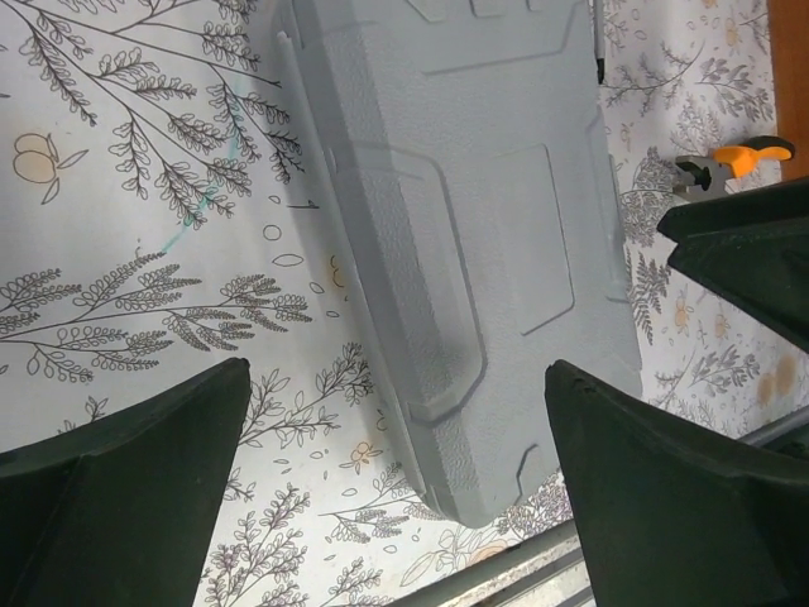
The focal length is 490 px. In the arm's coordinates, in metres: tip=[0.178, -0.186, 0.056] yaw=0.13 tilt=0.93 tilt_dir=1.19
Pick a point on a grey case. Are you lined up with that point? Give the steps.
Grey case: at (456, 125)
Spot straight below the gripper: (327, 348)
Offset right in the picture ≈ 0.022 m
Offset up in the picture ≈ 0.076 m
Picture right, in the arm's axes = (cos(yaw), sin(yaw)) = (cos(0.13), sin(0.13)) = (0.992, 0.130)
Picture up, in the arm's axes = (-sin(yaw), cos(yaw)) = (-0.130, 0.992)
Move = offset right × picture right + offset up × picture up = 0.022 × (0.992, 0.130) + 0.076 × (-0.130, 0.992) = (0.012, 0.078) m
Goal = tip + move = (0.178, -0.186) + (0.012, 0.078) = (0.190, -0.108) m
Distance to move = √(0.012² + 0.078²) = 0.079 m
Lined up (within 0.02 m)? 0.079 ≥ 0.02, so no
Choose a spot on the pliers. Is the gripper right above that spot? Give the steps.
Pliers: at (705, 173)
Spot straight below the gripper: (327, 348)
Offset right in the picture ≈ 0.245 m
Offset up in the picture ≈ 0.088 m
Picture right, in the arm's axes = (cos(yaw), sin(yaw)) = (cos(0.13), sin(0.13)) = (0.992, 0.130)
Picture up, in the arm's axes = (-sin(yaw), cos(yaw)) = (-0.130, 0.992)
Move = offset right × picture right + offset up × picture up = 0.245 × (0.992, 0.130) + 0.088 × (-0.130, 0.992) = (0.232, 0.119) m
Goal = tip + move = (0.178, -0.186) + (0.232, 0.119) = (0.410, -0.067) m
Distance to move = √(0.232² + 0.119²) = 0.261 m
Lined up (within 0.02 m)? 0.261 ≥ 0.02, so no
